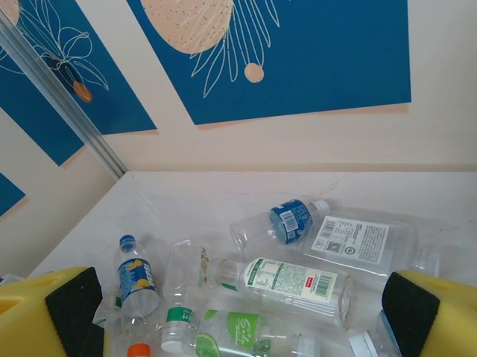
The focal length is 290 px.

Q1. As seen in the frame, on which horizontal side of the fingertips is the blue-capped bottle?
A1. left

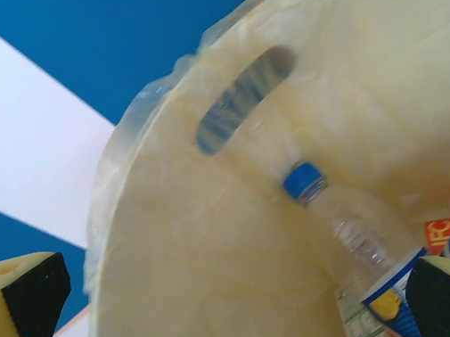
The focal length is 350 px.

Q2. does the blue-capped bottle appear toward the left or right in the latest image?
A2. right

